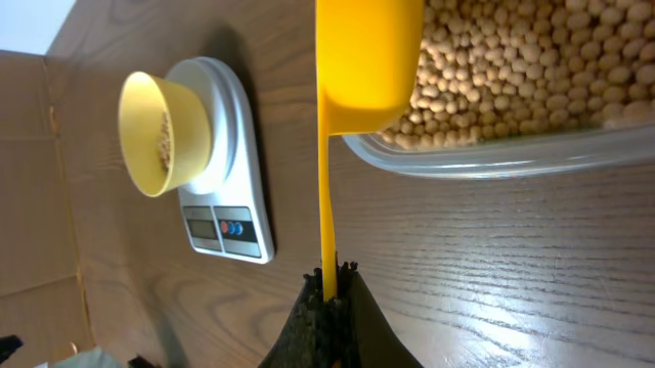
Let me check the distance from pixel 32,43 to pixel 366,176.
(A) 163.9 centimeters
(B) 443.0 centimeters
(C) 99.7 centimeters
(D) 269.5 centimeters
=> (C)
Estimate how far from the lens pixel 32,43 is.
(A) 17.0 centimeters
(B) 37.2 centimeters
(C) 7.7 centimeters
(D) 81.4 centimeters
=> (D)
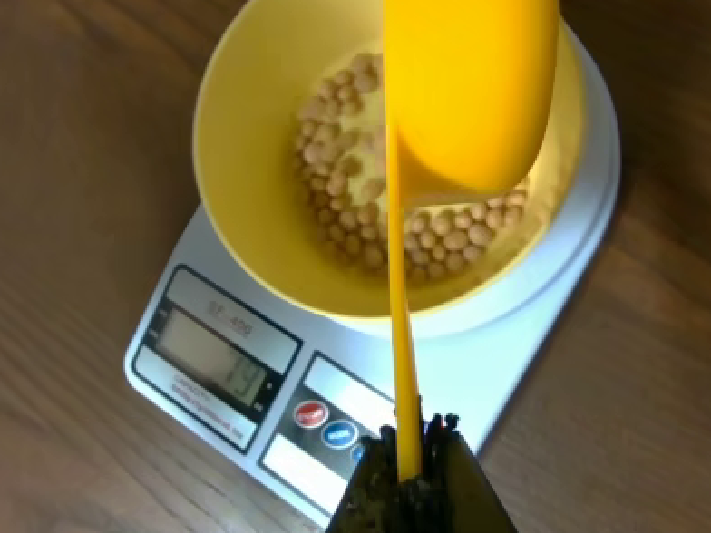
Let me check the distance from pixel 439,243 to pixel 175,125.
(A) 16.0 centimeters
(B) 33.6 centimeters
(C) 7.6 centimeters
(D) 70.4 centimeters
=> (A)
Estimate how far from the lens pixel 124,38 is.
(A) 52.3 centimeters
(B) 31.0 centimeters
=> (B)
